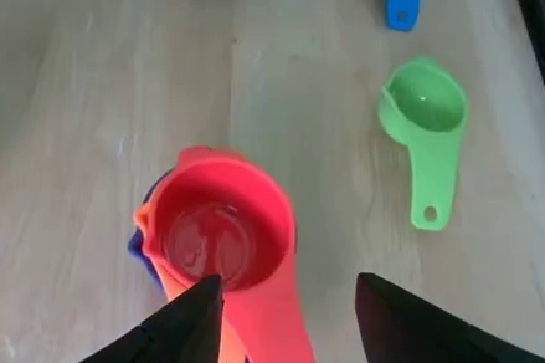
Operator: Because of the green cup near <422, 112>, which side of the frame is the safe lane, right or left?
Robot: left
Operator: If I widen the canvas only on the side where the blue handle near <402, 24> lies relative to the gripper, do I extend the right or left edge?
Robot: right
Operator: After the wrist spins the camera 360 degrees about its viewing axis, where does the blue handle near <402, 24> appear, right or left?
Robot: right
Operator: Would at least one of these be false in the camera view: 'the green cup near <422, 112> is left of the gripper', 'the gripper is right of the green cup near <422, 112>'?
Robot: yes
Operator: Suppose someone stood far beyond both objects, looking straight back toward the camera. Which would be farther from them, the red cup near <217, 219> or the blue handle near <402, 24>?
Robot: the red cup
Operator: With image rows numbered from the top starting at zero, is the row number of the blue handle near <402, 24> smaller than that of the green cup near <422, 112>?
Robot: yes
